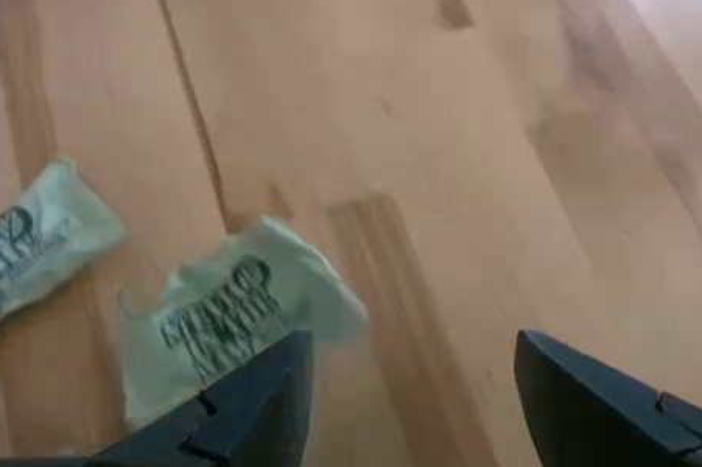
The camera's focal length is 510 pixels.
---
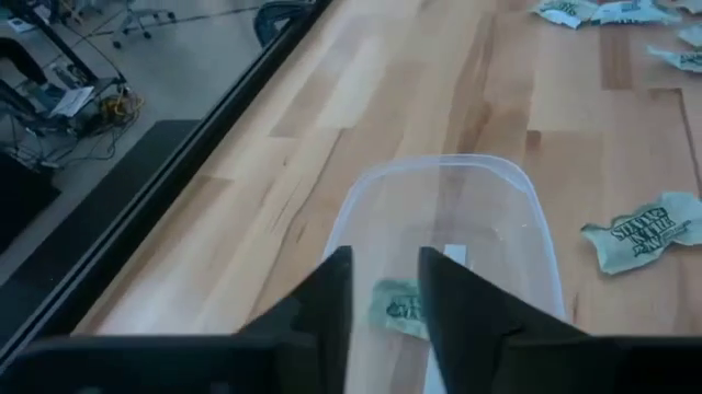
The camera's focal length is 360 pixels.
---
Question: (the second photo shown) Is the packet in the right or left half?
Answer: right

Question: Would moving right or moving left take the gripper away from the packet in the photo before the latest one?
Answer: right

